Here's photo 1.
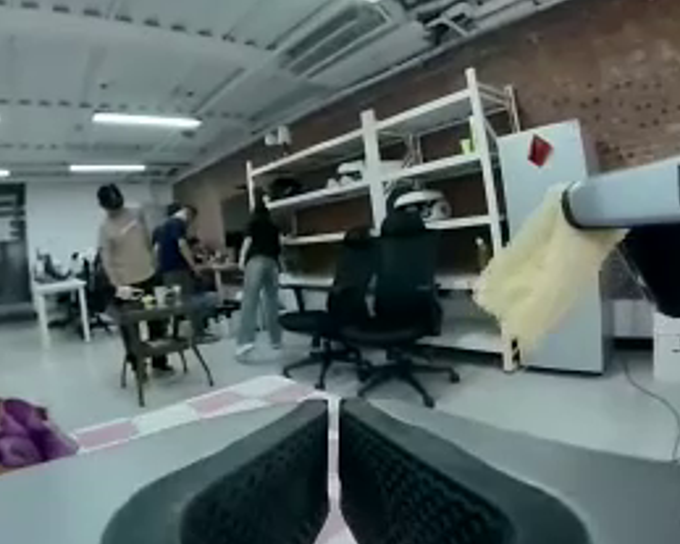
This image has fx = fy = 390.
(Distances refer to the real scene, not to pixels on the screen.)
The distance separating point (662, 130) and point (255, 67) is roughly 11.3ft.
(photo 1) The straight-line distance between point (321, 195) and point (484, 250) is 5.6ft.
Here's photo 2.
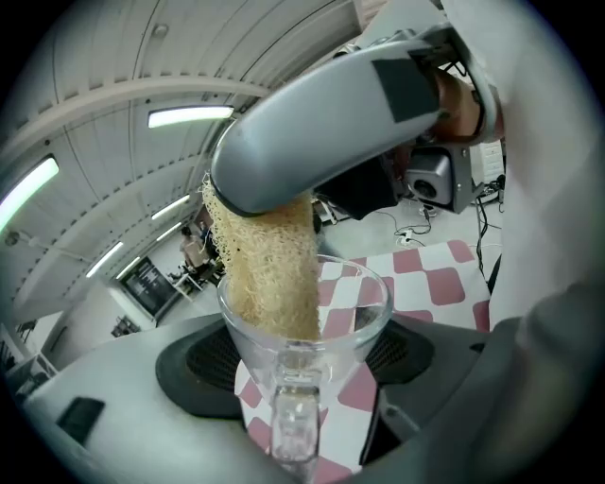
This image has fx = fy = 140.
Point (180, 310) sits 11.7ft from the camera.
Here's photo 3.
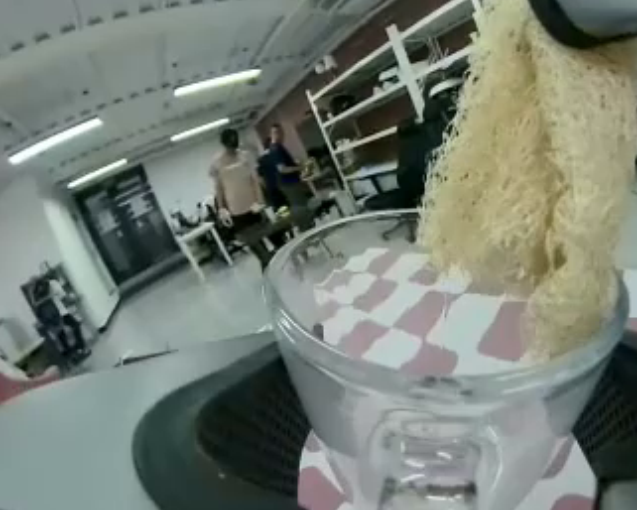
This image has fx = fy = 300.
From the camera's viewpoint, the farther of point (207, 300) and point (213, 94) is point (213, 94).
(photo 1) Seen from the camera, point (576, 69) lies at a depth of 7.8ft.
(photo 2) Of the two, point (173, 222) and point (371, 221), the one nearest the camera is point (371, 221).
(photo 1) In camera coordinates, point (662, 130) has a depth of 6.8ft.
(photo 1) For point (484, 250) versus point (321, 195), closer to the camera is point (484, 250).
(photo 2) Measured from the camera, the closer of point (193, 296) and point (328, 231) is point (328, 231).
